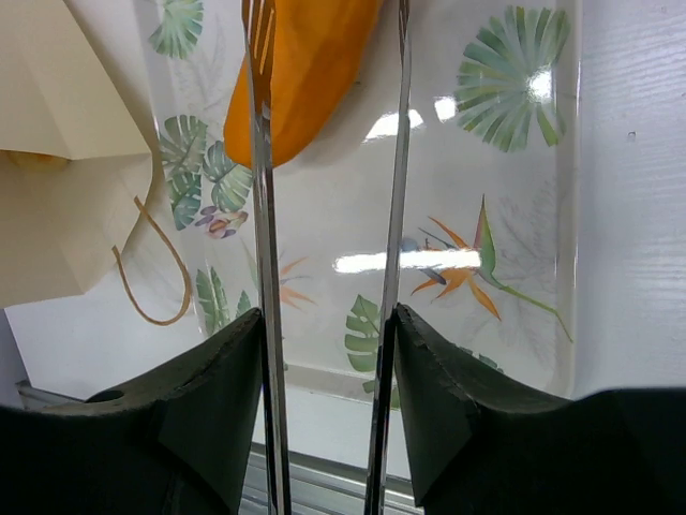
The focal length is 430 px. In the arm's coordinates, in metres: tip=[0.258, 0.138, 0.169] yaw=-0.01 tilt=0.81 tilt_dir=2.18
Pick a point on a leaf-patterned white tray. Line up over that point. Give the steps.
Leaf-patterned white tray: at (494, 149)
Spot straight below the gripper: (451, 246)
Offset right in the image ≈ 0.022 m
Offset up in the image ≈ 0.057 m
Image right, in the arm's axes = (cos(yaw), sin(yaw)) = (cos(-0.01), sin(-0.01)) = (1.000, -0.010)
Image up, in the arm's axes = (-sin(yaw), cos(yaw)) = (0.010, 1.000)
Move = offset right * image right + offset up * image up = 0.022 * (1.000, -0.010) + 0.057 * (0.010, 1.000) = (0.023, 0.057) m
Goal = tip + move = (0.258, 0.138) + (0.023, 0.057) = (0.281, 0.195) m
Distance to move = sqrt(0.023^2 + 0.057^2) = 0.061 m
Lined up before moving (within 0.02 m)? 0.061 >= 0.02, so no
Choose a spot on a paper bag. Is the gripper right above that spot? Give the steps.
Paper bag: at (62, 219)
Spot straight below the gripper: (451, 246)
Offset right in the image ≈ -0.418 m
Offset up in the image ≈ -0.007 m, after correcting for the viewing angle (in raw pixels, the point is above the landing spot)
Image right, in the arm's axes = (cos(yaw), sin(yaw)) = (cos(-0.01), sin(-0.01)) = (1.000, -0.010)
Image up, in the arm's axes = (-sin(yaw), cos(yaw)) = (0.010, 1.000)
Move = offset right * image right + offset up * image up = -0.418 * (1.000, -0.010) + (-0.007) * (0.010, 1.000) = (-0.418, -0.003) m
Goal = tip + move = (0.258, 0.138) + (-0.418, -0.003) = (-0.160, 0.135) m
Distance to move = sqrt((-0.418)^2 + (-0.003)^2) = 0.418 m
Lined up (within 0.02 m)? 0.418 >= 0.02, so no
